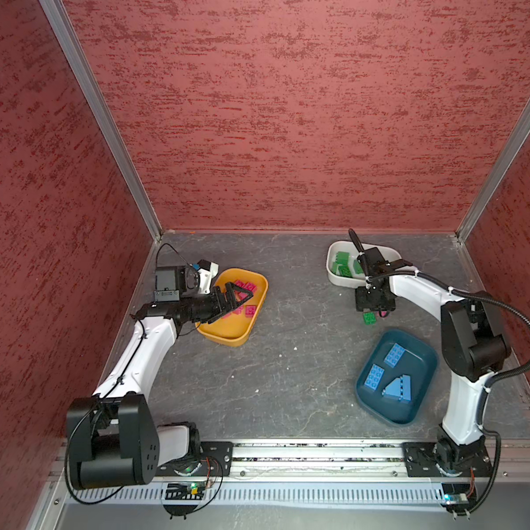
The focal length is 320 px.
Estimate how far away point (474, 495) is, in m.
0.714
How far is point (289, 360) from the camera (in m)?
0.915
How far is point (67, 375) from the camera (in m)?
0.788
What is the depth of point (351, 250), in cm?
117.2
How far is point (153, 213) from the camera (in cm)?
121.1
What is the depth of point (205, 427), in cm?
79.8
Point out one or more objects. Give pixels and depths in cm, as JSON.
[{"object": "green long brick", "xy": [340, 269], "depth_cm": 111.8}, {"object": "teal plastic bin", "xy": [419, 360], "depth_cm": 91.5}]
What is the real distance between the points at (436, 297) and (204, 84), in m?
0.790
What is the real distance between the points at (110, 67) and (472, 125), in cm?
102.7
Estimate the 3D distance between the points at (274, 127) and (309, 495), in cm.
95.2
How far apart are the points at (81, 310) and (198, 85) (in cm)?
67.3
